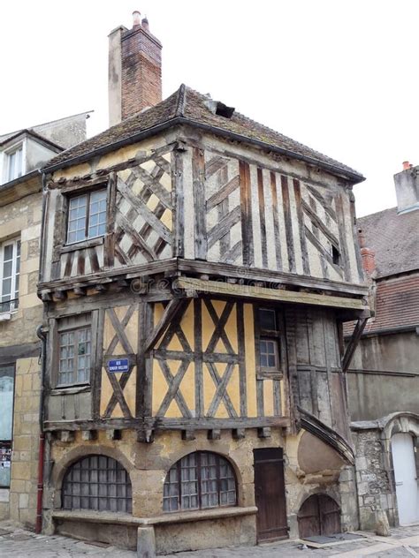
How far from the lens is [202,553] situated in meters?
7.62

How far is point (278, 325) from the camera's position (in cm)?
950

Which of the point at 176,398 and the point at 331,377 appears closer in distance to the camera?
the point at 176,398

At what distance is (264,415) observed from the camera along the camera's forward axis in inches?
347

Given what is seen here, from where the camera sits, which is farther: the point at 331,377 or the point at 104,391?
the point at 331,377

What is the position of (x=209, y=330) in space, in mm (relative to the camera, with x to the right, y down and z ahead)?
(-7, 781, 8539)

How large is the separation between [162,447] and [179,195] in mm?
3537

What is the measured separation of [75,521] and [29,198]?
221 inches

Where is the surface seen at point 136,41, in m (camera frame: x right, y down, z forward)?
(-1.50, -4.91, 11.66)

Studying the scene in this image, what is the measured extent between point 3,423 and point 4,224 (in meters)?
3.64

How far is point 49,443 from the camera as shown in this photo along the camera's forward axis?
28.6 ft

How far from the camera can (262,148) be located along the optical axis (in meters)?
9.16

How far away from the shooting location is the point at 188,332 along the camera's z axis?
8.33 meters

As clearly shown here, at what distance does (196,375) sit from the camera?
27.0 feet

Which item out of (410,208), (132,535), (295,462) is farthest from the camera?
(410,208)

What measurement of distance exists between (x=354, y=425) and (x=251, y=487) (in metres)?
2.65

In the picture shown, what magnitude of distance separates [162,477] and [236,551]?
147 centimetres

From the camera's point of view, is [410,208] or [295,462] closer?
[295,462]

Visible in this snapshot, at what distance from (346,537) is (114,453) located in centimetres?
408

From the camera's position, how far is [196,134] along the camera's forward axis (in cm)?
850

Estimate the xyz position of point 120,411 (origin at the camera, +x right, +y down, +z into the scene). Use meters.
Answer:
(-1.24, 1.86, 7.91)

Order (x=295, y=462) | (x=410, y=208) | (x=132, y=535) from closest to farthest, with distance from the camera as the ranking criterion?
(x=132, y=535), (x=295, y=462), (x=410, y=208)

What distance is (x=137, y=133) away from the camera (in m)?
8.52
